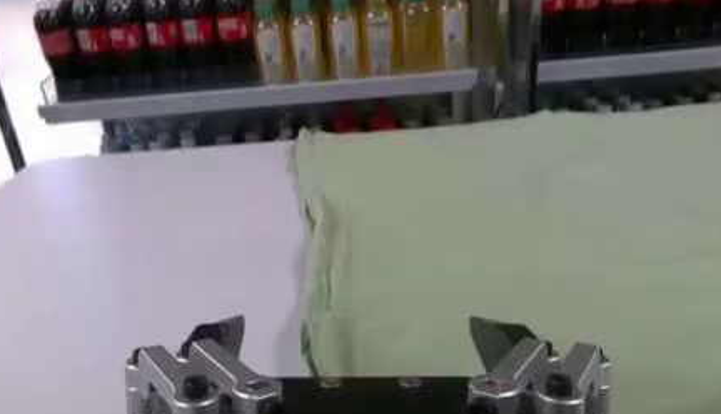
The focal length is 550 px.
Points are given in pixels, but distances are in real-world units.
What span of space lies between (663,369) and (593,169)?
243 millimetres

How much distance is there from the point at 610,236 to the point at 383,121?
86.0 cm

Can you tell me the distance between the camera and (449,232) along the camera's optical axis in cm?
40.9

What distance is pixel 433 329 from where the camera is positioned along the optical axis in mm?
317

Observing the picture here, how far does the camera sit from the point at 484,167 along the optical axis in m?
0.504

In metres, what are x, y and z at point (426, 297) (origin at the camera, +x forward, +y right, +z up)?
(0.344, 0.040, -0.056)

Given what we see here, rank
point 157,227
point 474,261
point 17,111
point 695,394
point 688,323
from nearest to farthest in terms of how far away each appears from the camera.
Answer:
point 695,394, point 688,323, point 474,261, point 157,227, point 17,111

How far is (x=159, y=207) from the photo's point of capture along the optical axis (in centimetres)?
46.8

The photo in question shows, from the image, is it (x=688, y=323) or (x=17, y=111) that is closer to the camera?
(x=688, y=323)

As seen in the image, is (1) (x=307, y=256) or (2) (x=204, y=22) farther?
(2) (x=204, y=22)

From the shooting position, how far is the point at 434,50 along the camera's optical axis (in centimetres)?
110.4

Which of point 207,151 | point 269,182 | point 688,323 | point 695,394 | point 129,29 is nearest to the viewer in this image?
point 695,394

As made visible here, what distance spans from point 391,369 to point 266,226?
0.598 ft

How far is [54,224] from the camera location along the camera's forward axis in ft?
1.485

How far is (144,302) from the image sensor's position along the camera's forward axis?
1.154 feet

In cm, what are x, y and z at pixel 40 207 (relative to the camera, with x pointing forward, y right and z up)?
(47.9, -29.0, -0.1)

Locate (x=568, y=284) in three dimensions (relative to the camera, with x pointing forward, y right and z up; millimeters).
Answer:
(349, 128, -48)

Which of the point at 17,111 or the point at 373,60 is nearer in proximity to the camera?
the point at 373,60

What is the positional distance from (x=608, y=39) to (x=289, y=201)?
91.6cm

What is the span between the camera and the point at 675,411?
257 mm

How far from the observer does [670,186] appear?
18.04 inches

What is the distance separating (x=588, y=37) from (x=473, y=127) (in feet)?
2.220

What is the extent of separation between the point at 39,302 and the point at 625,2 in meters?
1.123
